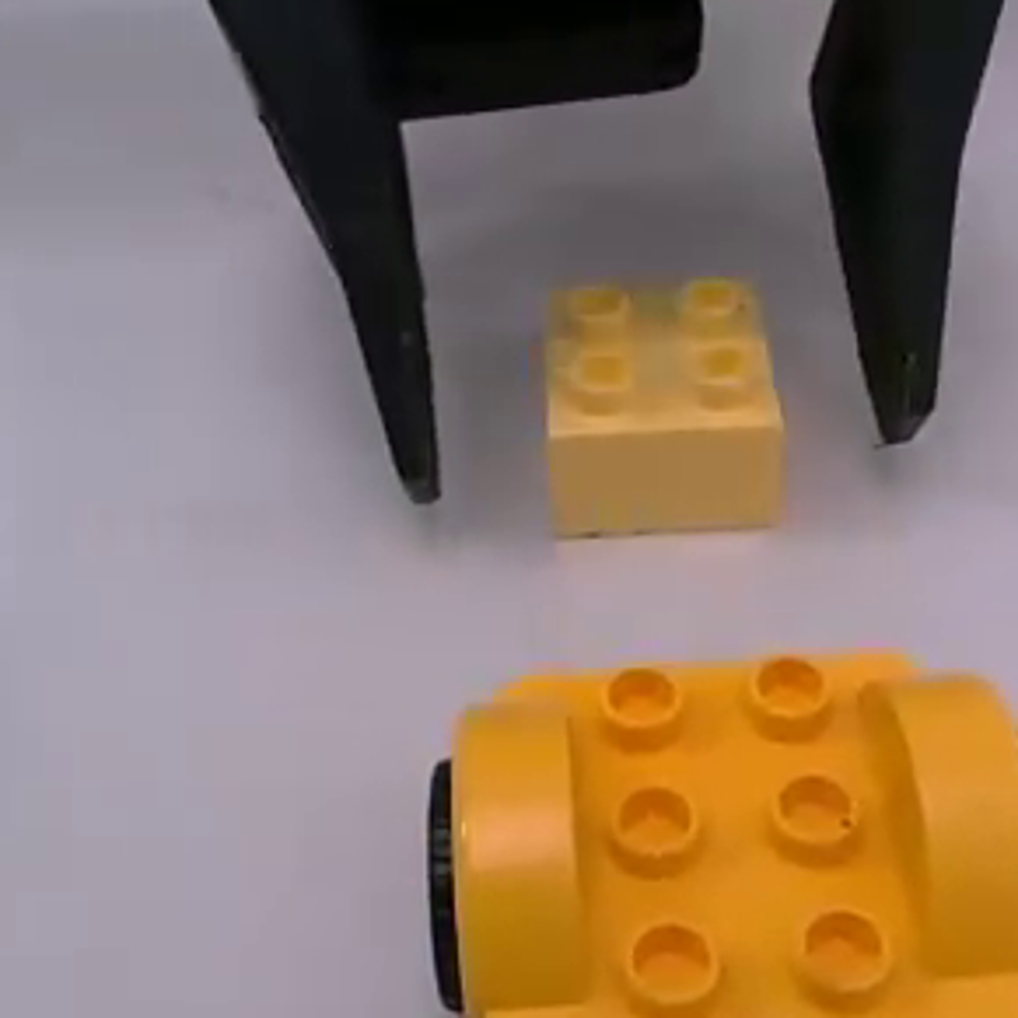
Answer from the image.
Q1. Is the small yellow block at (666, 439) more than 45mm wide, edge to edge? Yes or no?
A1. no

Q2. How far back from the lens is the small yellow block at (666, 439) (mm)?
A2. The camera is 185mm from the small yellow block at (666, 439).

